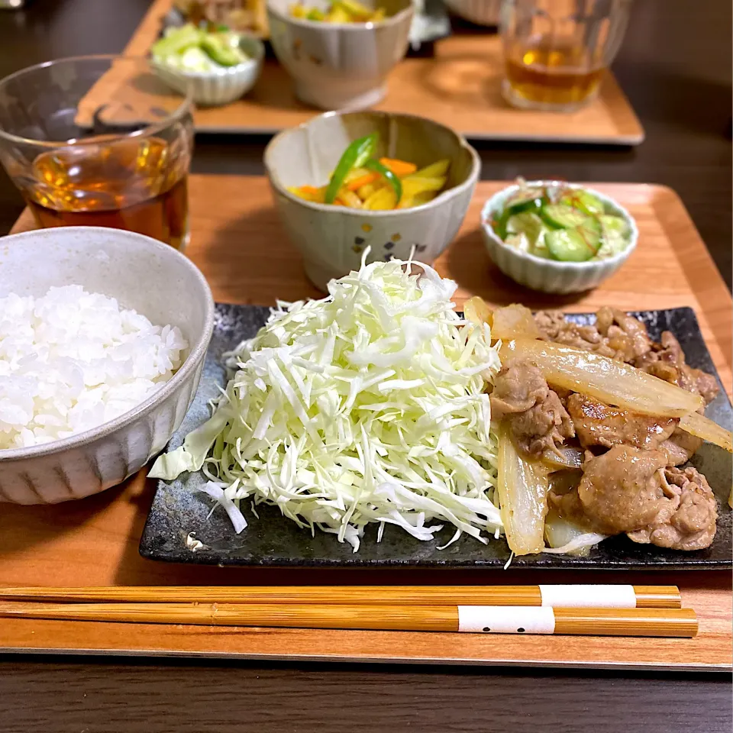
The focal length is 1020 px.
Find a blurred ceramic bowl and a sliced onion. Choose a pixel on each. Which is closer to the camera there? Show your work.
Blurred ceramic bowl: at (360, 226), depth ≈ 45.8 cm
Sliced onion: at (604, 378), depth ≈ 40.6 cm
Depths: 40.6 < 45.8
Closer to the camera: sliced onion
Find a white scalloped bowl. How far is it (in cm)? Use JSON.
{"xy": [551, 268], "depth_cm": 48.4}
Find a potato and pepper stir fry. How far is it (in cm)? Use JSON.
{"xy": [377, 180], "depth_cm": 49.6}
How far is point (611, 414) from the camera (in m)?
0.400
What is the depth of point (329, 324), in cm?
41.6
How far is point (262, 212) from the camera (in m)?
0.569
